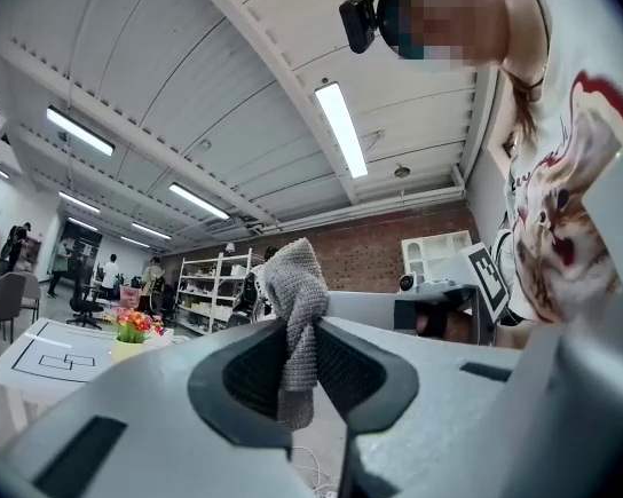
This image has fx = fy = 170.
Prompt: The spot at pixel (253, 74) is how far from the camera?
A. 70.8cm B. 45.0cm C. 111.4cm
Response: C

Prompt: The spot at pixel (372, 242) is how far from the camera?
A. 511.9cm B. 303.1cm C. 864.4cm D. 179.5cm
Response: B

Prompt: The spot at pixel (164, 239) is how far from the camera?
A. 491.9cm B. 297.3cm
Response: A

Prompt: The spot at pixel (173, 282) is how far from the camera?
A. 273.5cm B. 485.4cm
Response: B

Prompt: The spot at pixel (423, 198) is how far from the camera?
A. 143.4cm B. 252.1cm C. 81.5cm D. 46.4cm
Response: B

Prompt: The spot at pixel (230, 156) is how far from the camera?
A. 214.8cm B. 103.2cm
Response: A

